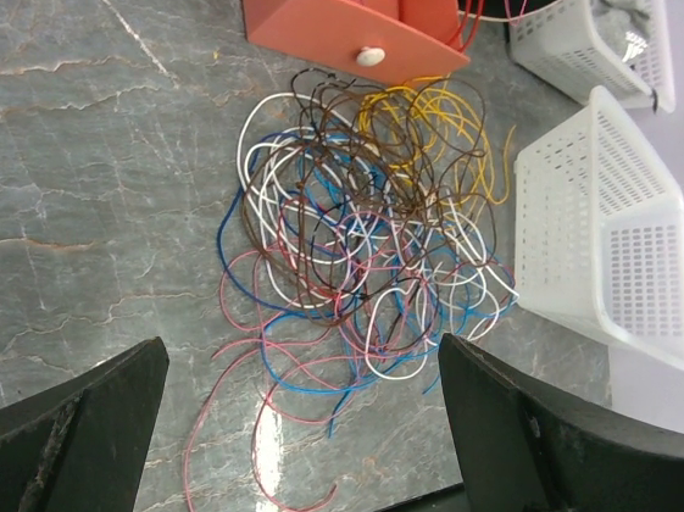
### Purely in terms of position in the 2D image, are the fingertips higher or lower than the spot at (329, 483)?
higher

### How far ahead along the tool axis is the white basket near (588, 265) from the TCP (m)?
0.219 meters

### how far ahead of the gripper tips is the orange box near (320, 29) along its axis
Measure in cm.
26.6 centimeters

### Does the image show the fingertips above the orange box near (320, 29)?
no

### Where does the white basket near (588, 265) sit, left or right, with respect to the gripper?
right

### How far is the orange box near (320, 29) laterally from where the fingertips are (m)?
right 0.011 meters

